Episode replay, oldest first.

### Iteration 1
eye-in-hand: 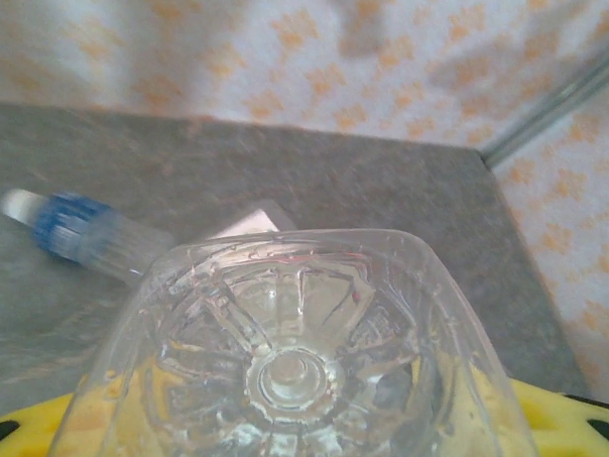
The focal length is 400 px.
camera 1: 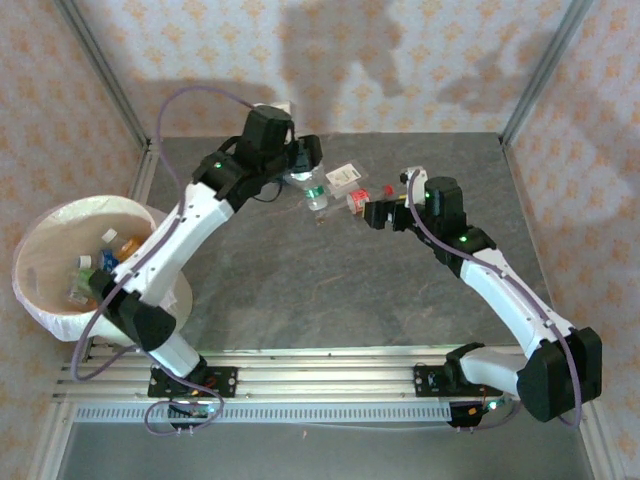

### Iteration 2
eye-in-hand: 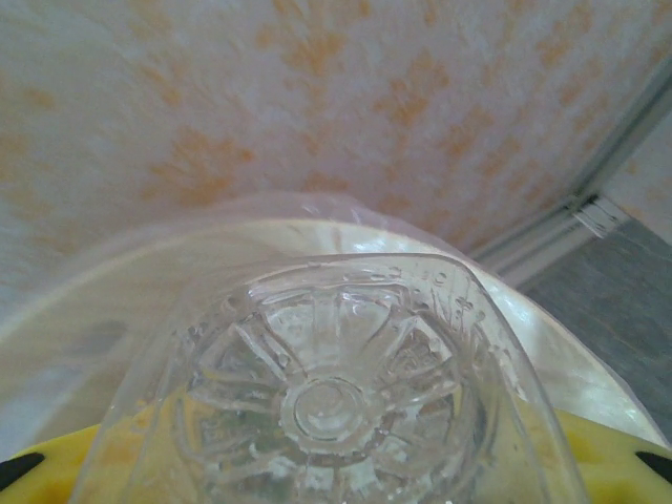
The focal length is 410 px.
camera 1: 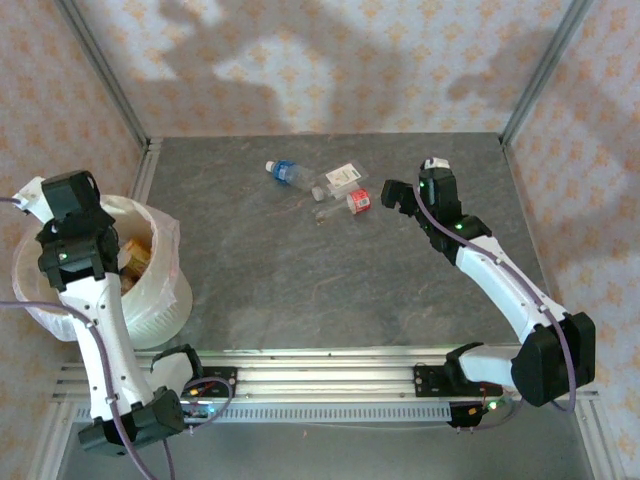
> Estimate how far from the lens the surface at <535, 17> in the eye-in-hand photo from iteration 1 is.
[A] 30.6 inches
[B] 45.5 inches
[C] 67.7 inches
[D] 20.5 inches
D
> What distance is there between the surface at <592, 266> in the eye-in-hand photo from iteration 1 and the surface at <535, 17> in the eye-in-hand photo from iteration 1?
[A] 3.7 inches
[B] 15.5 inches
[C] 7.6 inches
B
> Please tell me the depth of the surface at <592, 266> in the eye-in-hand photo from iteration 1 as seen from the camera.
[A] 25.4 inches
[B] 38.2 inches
A
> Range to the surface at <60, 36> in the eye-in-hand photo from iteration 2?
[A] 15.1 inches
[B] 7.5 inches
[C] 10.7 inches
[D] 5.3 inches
D
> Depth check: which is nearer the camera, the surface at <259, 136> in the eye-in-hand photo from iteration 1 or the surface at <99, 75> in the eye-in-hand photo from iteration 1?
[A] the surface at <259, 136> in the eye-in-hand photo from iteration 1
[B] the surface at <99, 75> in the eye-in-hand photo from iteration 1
B
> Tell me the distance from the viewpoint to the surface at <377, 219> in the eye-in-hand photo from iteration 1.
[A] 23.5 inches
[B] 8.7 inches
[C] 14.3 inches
A
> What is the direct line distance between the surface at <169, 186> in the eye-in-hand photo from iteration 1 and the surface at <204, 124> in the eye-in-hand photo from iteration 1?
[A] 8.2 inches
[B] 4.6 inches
B
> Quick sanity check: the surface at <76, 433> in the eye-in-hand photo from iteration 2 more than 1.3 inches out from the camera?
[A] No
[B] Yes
B
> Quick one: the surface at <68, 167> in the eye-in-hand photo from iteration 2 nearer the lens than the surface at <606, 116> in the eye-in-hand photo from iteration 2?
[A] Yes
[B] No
A
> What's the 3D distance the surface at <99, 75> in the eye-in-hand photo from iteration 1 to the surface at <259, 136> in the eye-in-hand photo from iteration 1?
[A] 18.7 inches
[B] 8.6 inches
B
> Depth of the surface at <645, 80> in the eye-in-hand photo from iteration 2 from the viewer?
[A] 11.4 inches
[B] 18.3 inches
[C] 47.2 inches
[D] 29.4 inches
B
